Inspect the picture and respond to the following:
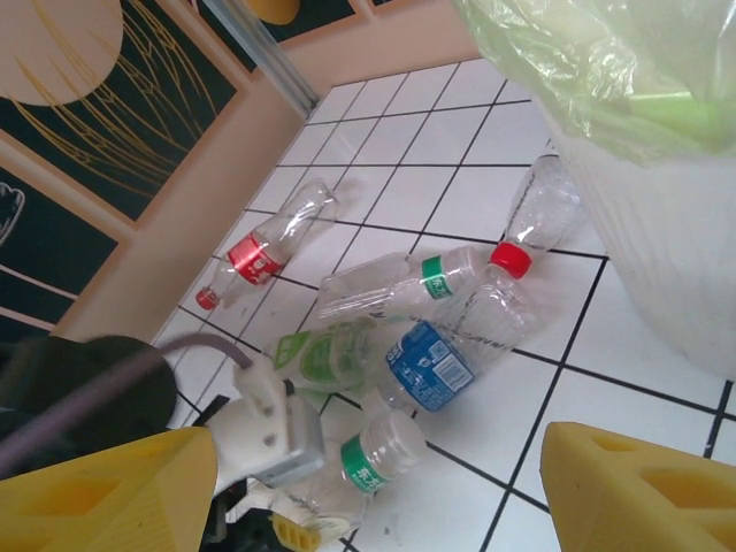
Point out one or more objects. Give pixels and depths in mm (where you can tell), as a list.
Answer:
- blue-labelled bottle [431,362]: 345 mm
- green band [435,277]

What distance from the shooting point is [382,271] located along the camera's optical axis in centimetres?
44.3

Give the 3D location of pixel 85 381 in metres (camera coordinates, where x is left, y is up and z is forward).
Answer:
(0.122, -0.043, 0.194)

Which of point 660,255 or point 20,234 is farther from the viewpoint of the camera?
point 20,234

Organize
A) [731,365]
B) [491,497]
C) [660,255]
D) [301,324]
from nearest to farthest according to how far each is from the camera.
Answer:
[660,255] → [731,365] → [491,497] → [301,324]

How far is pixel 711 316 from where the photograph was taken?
0.747ft

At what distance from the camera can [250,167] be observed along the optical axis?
2.881 feet

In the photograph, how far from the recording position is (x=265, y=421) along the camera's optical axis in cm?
26.4

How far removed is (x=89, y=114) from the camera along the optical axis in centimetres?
68.7

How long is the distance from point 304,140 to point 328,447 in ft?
1.910

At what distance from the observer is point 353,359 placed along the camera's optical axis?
421mm

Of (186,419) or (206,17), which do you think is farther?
(206,17)

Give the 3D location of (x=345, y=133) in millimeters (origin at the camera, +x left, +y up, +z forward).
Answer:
(36, 240, 742)

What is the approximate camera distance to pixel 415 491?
1.176 ft

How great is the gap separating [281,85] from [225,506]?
814mm

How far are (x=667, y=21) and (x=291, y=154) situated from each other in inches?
30.23

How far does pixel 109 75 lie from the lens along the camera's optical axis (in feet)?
2.287

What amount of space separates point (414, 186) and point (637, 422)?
0.362 m
